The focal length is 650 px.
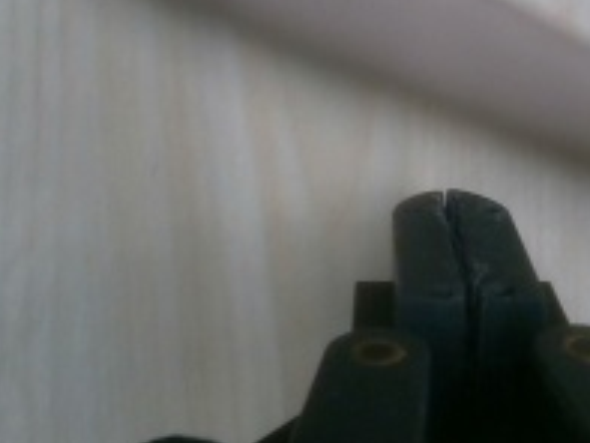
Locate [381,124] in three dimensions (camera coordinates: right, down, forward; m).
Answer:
(0.014, -0.015, 0.102)

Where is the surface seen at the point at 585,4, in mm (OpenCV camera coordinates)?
(55, -41, 115)

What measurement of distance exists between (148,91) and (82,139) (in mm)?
14

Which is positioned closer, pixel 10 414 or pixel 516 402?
pixel 516 402

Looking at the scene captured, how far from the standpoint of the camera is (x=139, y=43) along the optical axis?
0.383 ft

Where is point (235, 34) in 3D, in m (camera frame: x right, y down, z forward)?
(-0.010, -0.032, 0.112)

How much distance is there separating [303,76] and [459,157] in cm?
2.8

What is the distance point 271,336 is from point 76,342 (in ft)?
0.111

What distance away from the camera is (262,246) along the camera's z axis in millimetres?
120

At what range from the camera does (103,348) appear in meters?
0.122

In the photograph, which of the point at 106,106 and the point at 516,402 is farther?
the point at 106,106

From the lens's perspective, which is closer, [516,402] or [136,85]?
[516,402]

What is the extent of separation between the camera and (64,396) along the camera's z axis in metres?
0.123

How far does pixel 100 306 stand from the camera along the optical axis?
12.1cm

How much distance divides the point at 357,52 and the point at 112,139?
4.5cm

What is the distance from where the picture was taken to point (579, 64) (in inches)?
4.35

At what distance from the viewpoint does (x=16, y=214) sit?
11.9cm

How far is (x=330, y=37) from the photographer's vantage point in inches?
4.23

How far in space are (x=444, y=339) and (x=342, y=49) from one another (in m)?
0.052

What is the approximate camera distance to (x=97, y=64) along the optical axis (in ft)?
0.384

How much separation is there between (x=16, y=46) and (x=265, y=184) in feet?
0.156
